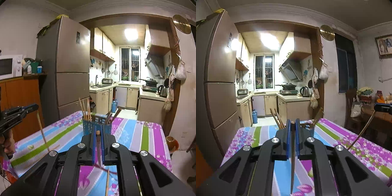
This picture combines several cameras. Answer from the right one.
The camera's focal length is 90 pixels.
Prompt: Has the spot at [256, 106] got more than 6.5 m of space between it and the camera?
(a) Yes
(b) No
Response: (b)

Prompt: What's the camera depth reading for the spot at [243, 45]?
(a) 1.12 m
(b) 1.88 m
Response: (b)

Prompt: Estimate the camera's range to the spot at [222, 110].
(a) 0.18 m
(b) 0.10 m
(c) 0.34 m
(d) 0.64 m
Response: (d)

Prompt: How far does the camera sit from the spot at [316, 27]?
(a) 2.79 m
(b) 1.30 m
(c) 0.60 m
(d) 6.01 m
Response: (b)

